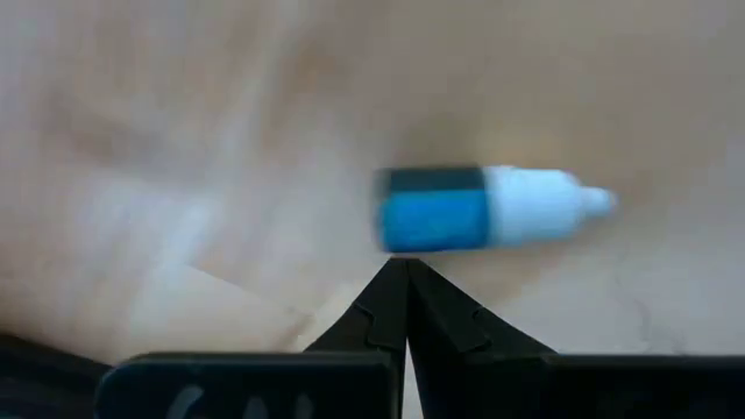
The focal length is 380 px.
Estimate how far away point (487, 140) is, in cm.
8.3
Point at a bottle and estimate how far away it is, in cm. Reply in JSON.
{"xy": [454, 208], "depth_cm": 8.3}
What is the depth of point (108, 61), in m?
0.08
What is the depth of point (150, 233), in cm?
10.5
